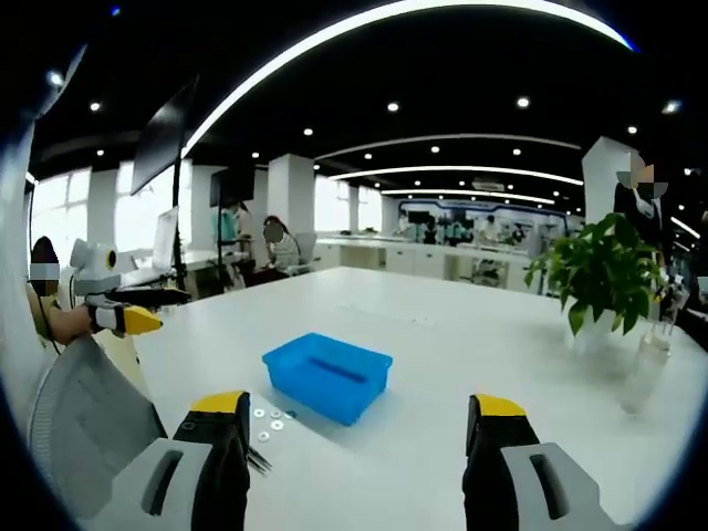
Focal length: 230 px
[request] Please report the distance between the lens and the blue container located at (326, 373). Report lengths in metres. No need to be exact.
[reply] roughly 0.37 m
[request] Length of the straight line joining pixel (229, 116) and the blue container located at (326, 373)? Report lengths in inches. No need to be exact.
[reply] roughly 141 in
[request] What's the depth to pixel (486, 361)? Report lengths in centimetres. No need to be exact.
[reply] roughly 40 cm
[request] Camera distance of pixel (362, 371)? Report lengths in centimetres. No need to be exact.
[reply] roughly 36 cm
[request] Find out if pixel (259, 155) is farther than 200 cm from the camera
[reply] yep
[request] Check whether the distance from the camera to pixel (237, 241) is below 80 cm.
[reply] nope
